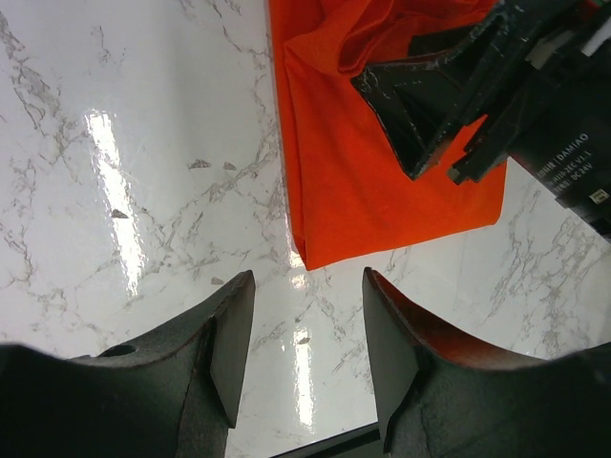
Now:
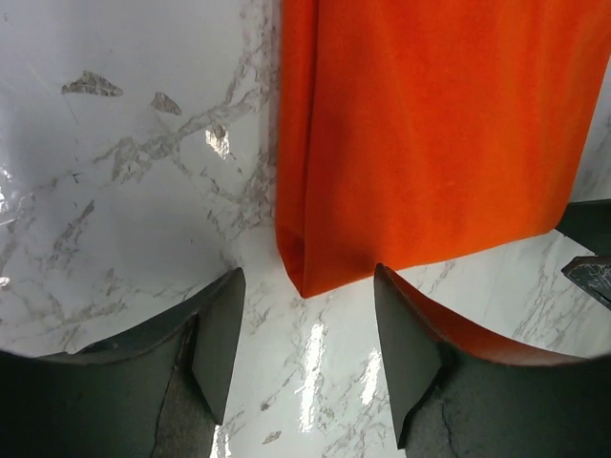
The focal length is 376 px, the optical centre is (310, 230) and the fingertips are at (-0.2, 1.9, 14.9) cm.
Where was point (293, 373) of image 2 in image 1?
[312, 301]
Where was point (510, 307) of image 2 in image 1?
[486, 266]
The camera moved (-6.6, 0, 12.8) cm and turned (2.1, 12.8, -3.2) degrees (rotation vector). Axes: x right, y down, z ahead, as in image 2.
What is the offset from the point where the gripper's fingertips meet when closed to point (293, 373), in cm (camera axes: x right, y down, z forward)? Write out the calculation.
In image 1: (312, 301)
Lens distortion: small
With the camera's turn undone = (312, 301) rotated by (-2.1, -12.8, 3.2) degrees = (222, 315)
Parallax in x = 222 - 293 = -71 px
Pixels from centre = 222 - 310 = -88 px
Depth = (focal length * move right - pixels from centre * move ahead) / parallax = (376 * (-6.6) - (-88) * 12.8) / (-71) = (-2481.6 - (-1126.4)) / (-71) = -1355.2 / (-71) = 19.1 cm
Right of the camera = (x - centre x) * depth / focal length = (293 - 310) * 19.1 / 376 = -0.9 cm
Down from the camera = (y - centre y) * depth / focal length = (373 - 230) * 19.1 / 376 = 7.3 cm
From the fingertips = (right, down, depth) - fingertips = (-0.9, 7.3, 19.1) - (-0.2, 1.9, 14.9) = (-0.7, 5.4, 4.2) cm
Would closing now pinch that exact spot? no
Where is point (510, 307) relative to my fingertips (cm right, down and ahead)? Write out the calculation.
In image 1: (486, 266)
Lens distortion: small
With the camera's turn undone = (486, 266) rotated by (-2.1, -12.8, 3.2) degrees = (390, 284)
Parallax in x = 390 - 510 = -120 px
Pixels from centre = 390 - 310 = 80 px
Depth = (focal length * move right - pixels from centre * move ahead) / parallax = (376 * (-6.6) - 80 * 12.8) / (-120) = (-2481.6 - 1024) / (-120) = -3505.6 / (-120) = 29.2 cm
Right of the camera ≈ 15.7 cm
Down from the camera ≈ 6.1 cm
From the fingertips = (right, down, depth) - fingertips = (15.7, 6.1, 29.2) - (-0.2, 1.9, 14.9) = (15.9, 4.2, 14.3) cm
Would closing now pinch that exact spot? no
